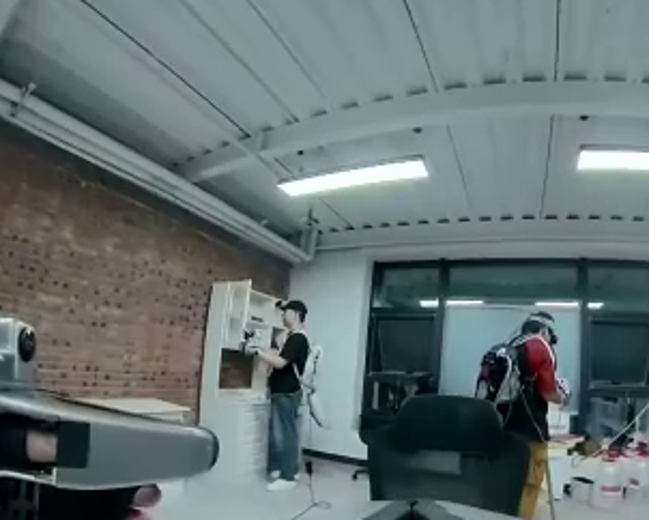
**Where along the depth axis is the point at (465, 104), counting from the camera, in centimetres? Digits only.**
181

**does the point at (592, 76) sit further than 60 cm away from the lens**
Yes

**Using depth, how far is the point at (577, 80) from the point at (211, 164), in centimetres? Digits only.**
276

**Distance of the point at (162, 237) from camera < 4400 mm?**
Yes

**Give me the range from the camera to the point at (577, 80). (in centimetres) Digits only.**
149

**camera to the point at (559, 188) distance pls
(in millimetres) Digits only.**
2450

